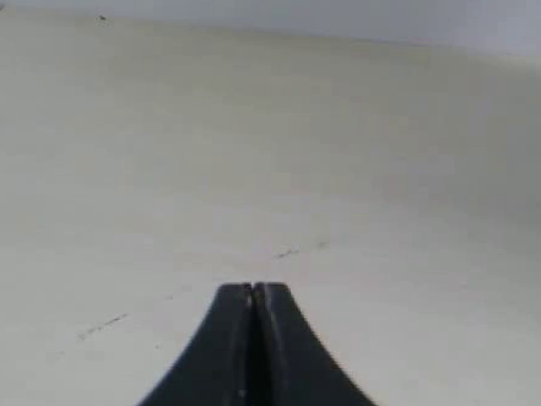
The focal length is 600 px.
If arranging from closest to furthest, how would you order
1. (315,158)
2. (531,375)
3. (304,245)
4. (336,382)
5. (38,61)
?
(336,382), (531,375), (304,245), (315,158), (38,61)

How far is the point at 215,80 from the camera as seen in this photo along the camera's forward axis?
1.886ft

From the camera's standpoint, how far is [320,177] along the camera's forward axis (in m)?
0.461

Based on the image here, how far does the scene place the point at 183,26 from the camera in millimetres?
670

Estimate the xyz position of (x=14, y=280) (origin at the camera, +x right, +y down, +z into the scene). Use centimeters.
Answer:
(-15.3, 4.6, 36.1)

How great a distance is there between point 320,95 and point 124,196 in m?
0.224

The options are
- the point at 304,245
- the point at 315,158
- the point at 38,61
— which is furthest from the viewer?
the point at 38,61

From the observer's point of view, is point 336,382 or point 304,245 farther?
point 304,245

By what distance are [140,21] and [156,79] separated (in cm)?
14.6

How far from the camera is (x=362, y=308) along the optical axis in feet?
1.184

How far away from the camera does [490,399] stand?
0.320 meters

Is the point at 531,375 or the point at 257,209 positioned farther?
the point at 257,209

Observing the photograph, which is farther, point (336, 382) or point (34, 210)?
point (34, 210)

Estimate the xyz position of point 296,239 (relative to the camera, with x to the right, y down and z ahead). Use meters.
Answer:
(0.017, 0.024, 0.404)

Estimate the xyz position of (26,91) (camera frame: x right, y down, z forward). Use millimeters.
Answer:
(-221, -101, 536)

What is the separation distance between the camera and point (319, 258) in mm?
392

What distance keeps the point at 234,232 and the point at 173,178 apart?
0.246 ft

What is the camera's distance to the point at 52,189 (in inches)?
16.91

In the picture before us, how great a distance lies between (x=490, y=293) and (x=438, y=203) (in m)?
0.087

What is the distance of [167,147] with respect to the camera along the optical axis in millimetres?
479

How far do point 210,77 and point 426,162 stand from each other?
223 millimetres

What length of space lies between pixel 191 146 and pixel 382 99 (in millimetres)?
191

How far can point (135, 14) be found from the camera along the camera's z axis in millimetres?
675
